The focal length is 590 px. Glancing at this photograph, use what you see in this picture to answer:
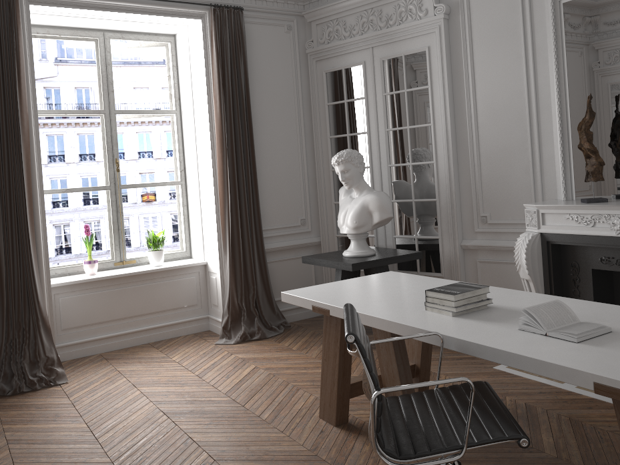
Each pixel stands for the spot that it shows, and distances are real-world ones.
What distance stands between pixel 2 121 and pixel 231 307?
250cm

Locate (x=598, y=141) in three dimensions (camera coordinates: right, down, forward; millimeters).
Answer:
(2059, -651, 4164)

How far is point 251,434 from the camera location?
3.50 meters

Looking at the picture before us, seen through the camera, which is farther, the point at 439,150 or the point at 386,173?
the point at 386,173

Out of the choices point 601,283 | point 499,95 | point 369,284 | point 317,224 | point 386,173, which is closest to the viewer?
point 369,284

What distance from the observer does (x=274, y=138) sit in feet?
19.3

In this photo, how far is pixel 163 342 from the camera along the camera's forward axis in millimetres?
5631

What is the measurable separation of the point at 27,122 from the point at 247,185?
6.46 ft

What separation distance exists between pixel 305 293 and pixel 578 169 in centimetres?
229

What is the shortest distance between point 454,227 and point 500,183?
56 cm

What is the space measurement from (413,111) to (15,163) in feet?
11.0

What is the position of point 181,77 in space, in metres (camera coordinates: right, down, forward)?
(-1.31, -1.59, 5.93)

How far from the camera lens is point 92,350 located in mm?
5376

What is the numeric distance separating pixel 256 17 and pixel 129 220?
4.10 meters

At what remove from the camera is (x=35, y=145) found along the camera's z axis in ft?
15.4

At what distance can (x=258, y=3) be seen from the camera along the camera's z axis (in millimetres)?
5695

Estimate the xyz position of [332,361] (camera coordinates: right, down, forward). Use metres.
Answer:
(0.13, 0.74, 3.47)

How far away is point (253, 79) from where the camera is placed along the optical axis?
574 centimetres

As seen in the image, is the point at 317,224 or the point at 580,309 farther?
the point at 317,224

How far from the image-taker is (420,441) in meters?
2.10

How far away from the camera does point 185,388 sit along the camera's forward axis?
4.34 meters

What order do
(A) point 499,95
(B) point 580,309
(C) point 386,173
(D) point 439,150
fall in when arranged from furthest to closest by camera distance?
1. (C) point 386,173
2. (D) point 439,150
3. (A) point 499,95
4. (B) point 580,309

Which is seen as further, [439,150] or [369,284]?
[439,150]
